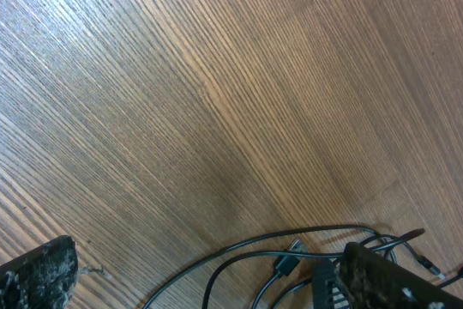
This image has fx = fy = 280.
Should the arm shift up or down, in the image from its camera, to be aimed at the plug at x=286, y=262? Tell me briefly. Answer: In image space, the end effector points at the plug at x=286, y=262 after moving down.
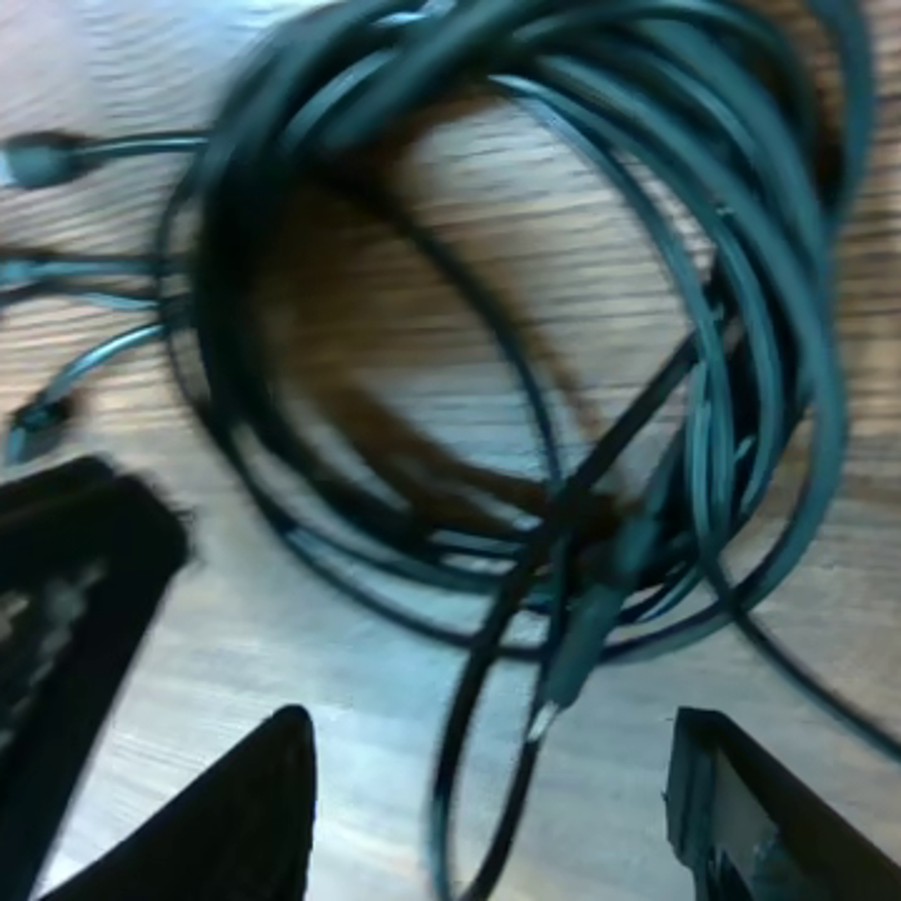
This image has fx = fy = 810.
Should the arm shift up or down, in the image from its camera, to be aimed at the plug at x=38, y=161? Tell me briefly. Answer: In image space, the end effector points at the plug at x=38, y=161 after moving up.
